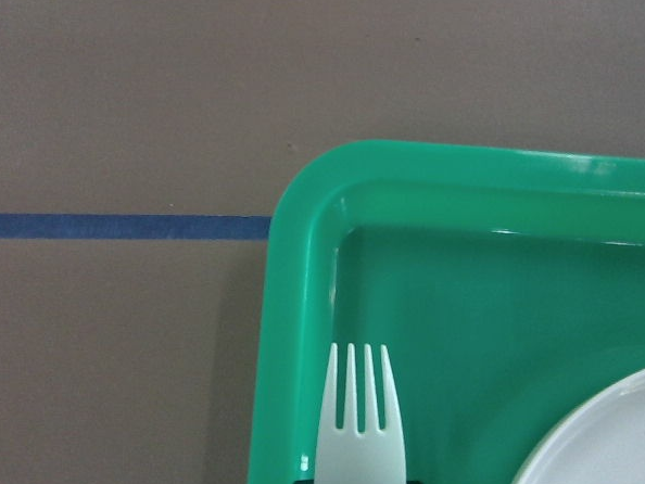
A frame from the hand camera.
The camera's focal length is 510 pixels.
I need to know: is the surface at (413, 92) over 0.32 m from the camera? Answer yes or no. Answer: No.
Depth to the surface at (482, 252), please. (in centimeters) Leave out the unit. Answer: 19.9
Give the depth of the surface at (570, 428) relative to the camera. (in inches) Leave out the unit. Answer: 7.0
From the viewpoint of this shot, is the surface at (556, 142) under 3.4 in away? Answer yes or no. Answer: No.
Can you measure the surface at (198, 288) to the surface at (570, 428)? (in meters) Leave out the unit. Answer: 0.146
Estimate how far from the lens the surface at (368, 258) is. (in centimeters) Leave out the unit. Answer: 19.7
